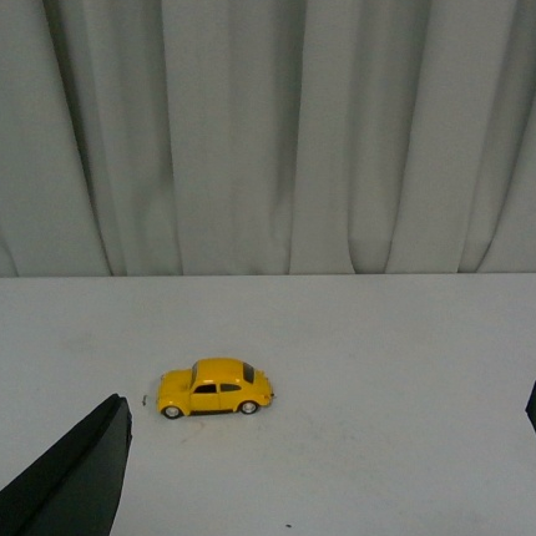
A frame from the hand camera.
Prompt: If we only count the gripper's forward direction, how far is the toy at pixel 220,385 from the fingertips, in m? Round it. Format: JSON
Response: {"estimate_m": 0.23}

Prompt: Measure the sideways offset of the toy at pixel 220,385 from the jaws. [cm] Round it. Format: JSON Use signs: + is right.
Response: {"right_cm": -5}

